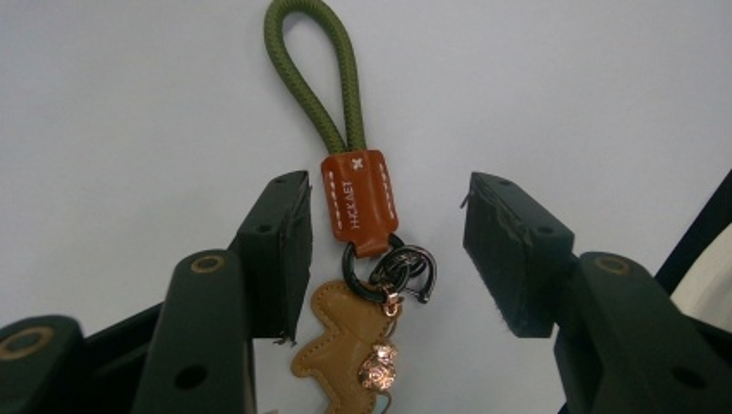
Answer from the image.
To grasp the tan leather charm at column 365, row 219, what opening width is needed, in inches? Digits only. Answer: 1.0
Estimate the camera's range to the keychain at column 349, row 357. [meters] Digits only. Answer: 0.144
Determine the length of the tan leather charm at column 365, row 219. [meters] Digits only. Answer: 0.040
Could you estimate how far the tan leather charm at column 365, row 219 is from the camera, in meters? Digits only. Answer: 0.141
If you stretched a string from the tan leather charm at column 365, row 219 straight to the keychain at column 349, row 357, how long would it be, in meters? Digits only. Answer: 0.054
